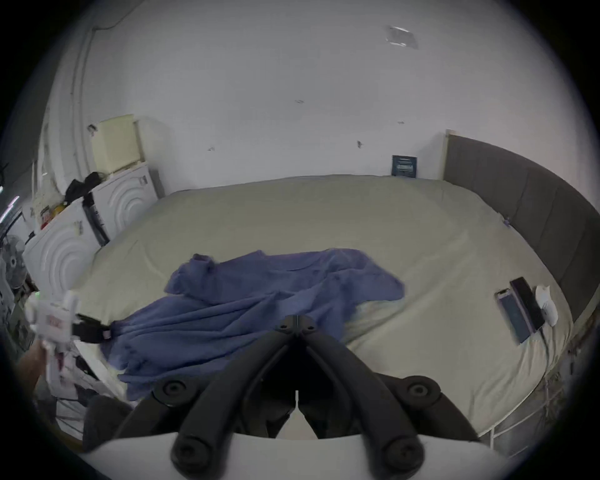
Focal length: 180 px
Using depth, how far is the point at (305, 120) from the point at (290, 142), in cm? 16.3
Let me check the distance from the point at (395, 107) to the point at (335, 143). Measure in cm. 45.4
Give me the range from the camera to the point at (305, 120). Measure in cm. 89.1
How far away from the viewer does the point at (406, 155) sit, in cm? 91.0
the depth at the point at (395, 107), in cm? 75.4
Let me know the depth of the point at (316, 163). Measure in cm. 103.0
